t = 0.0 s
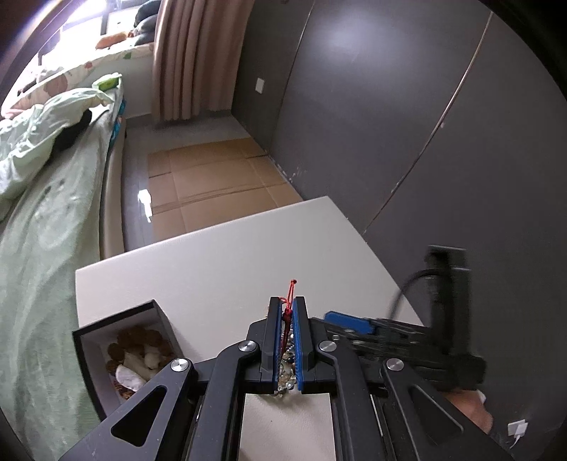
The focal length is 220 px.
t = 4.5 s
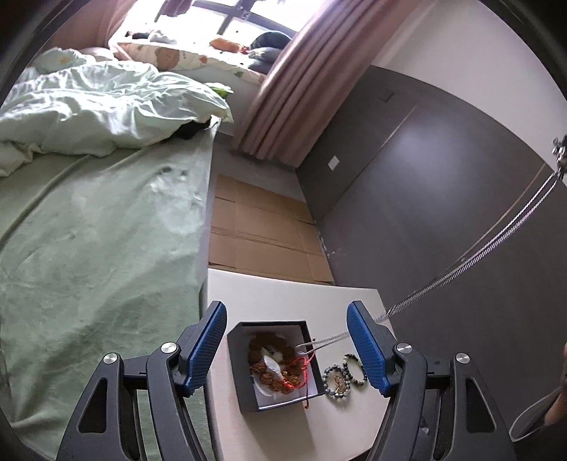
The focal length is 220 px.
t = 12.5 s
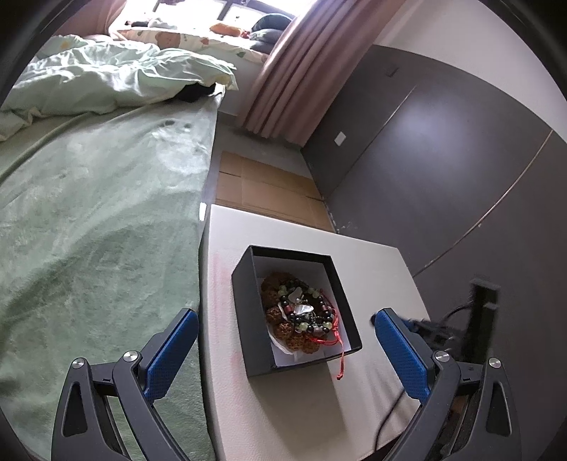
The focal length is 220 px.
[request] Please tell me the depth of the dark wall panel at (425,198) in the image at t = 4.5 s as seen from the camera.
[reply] 30.2 in
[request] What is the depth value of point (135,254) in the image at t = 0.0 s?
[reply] 9.2 in
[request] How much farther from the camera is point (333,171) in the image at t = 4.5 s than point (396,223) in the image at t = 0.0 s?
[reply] 28.7 in
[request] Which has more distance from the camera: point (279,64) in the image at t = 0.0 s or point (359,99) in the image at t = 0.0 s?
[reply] point (279,64) in the image at t = 0.0 s
